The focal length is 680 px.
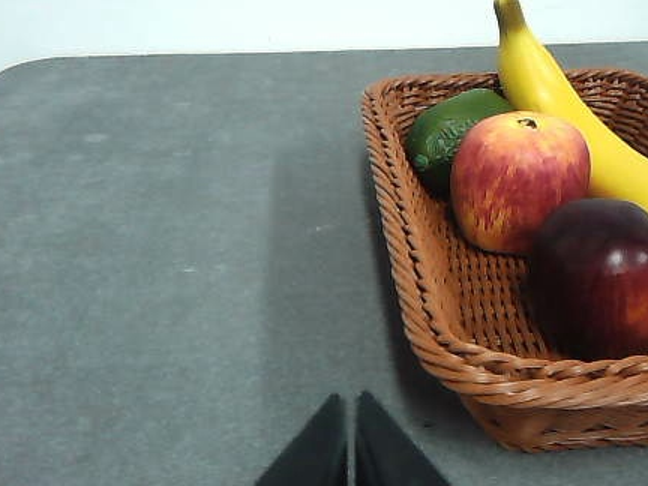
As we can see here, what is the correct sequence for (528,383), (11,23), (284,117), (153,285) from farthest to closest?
(11,23) → (284,117) → (153,285) → (528,383)

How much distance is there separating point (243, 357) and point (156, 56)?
47.3 centimetres

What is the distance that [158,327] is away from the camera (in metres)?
0.33

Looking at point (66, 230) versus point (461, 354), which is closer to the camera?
point (461, 354)

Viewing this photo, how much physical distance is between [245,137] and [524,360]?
352 millimetres

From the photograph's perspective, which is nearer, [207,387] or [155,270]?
[207,387]

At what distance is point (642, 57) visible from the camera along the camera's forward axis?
2.187 ft

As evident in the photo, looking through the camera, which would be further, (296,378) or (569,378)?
(296,378)

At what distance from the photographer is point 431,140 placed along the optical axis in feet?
1.25

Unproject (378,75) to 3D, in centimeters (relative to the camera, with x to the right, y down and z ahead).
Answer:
(5.2, -15.7, 64.1)

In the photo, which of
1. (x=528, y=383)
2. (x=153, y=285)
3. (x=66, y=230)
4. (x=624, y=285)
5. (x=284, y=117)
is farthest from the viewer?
(x=284, y=117)

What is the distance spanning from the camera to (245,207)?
428 mm

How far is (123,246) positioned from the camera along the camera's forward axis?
0.39 meters

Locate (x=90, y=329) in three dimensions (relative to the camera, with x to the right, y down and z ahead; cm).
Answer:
(-11.1, 4.1, 33.0)

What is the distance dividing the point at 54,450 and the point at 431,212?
0.737 feet

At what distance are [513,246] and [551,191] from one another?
37 mm

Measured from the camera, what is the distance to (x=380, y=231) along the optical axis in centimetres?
40.0

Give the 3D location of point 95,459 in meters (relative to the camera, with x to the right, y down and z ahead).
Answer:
(-0.087, 0.083, 0.264)

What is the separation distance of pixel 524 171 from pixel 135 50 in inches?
19.37

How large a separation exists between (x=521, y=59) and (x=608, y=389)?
0.826 feet

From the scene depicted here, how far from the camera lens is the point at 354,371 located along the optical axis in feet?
0.99

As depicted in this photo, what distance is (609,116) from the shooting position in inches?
17.52

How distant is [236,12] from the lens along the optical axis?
67.5 centimetres
